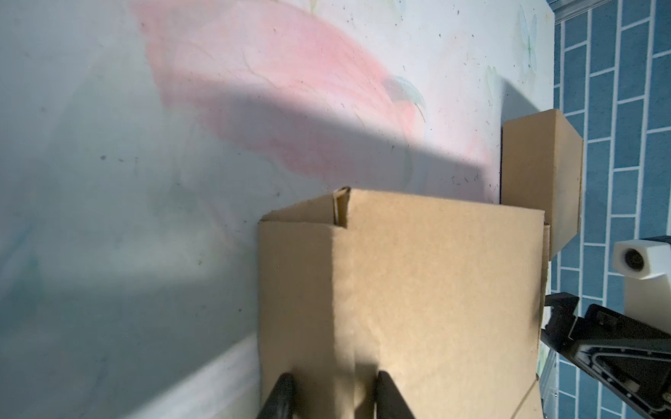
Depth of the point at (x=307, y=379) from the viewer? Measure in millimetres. 78 millimetres
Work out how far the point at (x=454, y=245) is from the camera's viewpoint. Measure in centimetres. 13.0 centimetres
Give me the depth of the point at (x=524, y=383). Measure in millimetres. 215 millimetres
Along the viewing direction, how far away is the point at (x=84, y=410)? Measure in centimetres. 7.3 centimetres
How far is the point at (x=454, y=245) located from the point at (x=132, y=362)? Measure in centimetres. 14.2 centimetres
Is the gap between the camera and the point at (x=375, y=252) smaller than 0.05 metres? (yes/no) no
